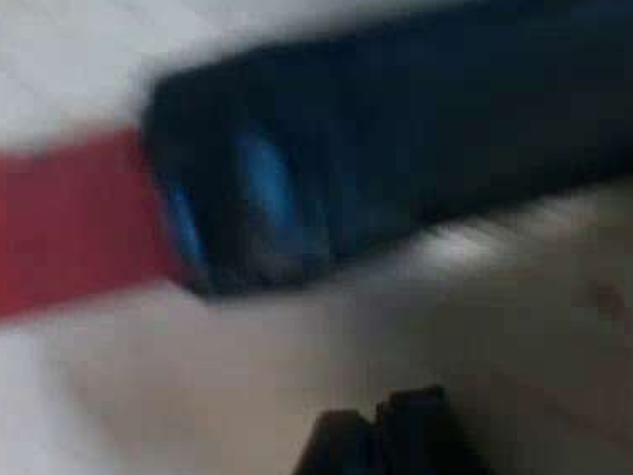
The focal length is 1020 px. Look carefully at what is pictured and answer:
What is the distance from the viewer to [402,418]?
0.354 feet

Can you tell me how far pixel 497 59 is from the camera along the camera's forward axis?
9.1cm

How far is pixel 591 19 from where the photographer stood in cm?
8.9

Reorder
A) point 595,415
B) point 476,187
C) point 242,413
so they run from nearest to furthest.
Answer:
1. point 476,187
2. point 595,415
3. point 242,413

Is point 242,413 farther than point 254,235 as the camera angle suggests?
Yes

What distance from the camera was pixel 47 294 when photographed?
11.9 centimetres

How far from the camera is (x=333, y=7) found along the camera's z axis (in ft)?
0.405

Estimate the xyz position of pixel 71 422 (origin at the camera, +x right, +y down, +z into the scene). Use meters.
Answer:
(-0.037, 0.028, 0.158)

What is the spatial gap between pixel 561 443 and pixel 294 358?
37 mm

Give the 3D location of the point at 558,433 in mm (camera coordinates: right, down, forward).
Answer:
(29, 24, 121)

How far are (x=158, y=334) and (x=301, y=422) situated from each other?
0.97 inches

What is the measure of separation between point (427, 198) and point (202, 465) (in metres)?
0.069

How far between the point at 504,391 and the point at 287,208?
41mm

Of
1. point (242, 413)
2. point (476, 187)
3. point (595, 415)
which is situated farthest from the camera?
point (242, 413)

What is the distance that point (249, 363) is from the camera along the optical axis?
0.140 m

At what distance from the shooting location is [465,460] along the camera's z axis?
95 mm

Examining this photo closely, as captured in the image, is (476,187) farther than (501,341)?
No

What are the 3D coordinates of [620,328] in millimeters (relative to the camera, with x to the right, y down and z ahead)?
(35, 10, 115)

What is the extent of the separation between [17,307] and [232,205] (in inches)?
1.35

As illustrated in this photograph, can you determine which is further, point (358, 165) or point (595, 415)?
point (595, 415)

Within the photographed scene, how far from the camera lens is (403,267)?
0.414 feet

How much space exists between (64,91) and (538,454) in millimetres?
80

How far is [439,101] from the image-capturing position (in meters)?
0.093
